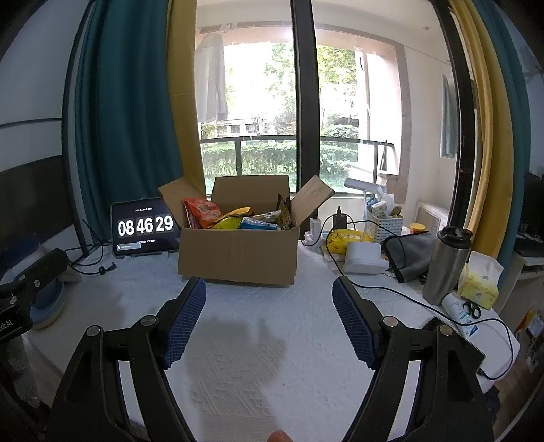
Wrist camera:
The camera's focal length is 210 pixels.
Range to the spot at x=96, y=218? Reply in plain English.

The distance from the camera to the spot at x=96, y=218 is 58 cm.

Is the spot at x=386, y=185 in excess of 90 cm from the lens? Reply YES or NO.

YES

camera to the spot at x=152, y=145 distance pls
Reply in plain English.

The estimated depth of the spot at x=152, y=145 from the camera is 55 cm.

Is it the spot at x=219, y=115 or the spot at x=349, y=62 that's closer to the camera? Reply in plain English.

When the spot at x=219, y=115 and the spot at x=349, y=62 are compared by distance to the camera, the closer is the spot at x=219, y=115.

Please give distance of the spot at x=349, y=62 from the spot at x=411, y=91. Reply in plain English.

The 3D distance between the spot at x=349, y=62 and the spot at x=411, y=91 comes to 78 cm.

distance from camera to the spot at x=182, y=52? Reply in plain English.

Measured from the camera, the spot at x=182, y=52 is 41 cm away.

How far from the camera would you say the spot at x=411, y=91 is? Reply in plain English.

The spot at x=411, y=91 is at a depth of 156 cm.

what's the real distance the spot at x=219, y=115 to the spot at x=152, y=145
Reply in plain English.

Taking depth into account, the spot at x=219, y=115 and the spot at x=152, y=145 are 84 cm apart.

